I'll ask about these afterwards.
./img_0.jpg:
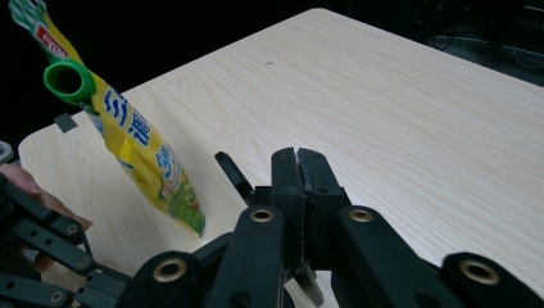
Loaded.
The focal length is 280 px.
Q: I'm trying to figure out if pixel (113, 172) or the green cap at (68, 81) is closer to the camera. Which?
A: the green cap at (68, 81)
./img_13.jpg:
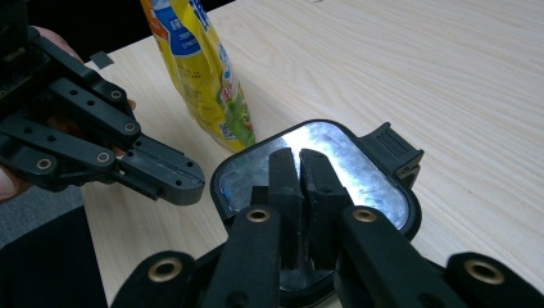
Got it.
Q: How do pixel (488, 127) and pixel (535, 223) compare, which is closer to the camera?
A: pixel (535, 223)
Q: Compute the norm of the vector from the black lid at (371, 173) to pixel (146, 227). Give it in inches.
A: 7 in
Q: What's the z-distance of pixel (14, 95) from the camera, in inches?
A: 5 in
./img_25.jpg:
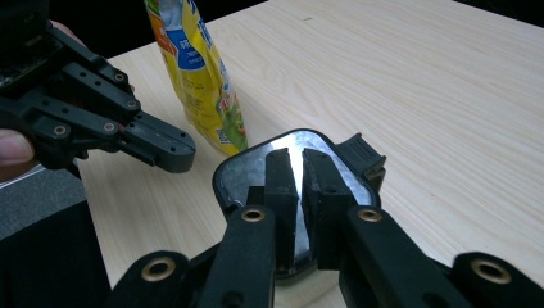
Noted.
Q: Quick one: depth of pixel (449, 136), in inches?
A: 11 in
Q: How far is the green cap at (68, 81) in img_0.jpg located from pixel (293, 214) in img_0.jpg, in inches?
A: 5 in
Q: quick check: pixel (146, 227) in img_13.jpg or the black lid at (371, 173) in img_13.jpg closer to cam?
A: the black lid at (371, 173) in img_13.jpg
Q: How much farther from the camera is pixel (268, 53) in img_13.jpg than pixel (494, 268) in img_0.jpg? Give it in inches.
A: 12 in
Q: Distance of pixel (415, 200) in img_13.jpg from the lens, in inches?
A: 4 in
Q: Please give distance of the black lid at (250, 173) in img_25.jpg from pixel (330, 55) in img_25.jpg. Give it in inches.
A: 11 in
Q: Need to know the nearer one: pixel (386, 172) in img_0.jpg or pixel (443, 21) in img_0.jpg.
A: pixel (386, 172) in img_0.jpg
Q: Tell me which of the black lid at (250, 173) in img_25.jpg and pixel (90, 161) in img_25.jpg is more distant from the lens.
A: pixel (90, 161) in img_25.jpg
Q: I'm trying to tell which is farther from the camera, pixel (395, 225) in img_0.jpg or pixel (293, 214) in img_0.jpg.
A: pixel (395, 225) in img_0.jpg
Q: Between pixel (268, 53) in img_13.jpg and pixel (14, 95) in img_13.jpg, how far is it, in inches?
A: 11 in
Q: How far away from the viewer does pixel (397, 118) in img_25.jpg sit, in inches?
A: 12 in
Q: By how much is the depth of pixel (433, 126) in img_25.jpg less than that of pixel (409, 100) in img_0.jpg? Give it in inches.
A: 4 in
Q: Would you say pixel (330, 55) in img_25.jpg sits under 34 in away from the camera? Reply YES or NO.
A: YES
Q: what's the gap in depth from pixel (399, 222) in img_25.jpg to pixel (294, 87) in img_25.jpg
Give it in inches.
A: 5 in
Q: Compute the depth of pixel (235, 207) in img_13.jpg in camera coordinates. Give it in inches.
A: 4 in
